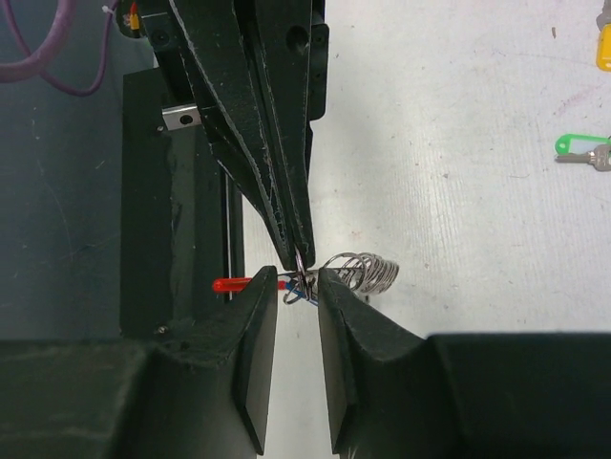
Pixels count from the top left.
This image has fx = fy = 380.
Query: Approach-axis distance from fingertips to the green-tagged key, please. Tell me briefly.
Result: Around 21.3 cm to go.
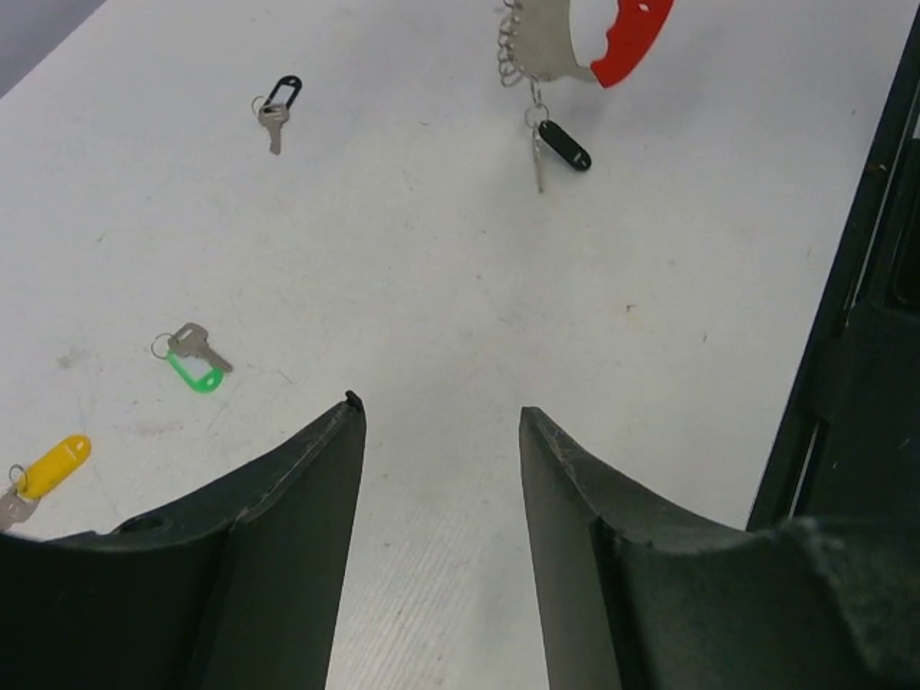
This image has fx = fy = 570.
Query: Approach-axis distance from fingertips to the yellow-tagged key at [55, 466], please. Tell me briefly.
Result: Around 8.5 cm to go.
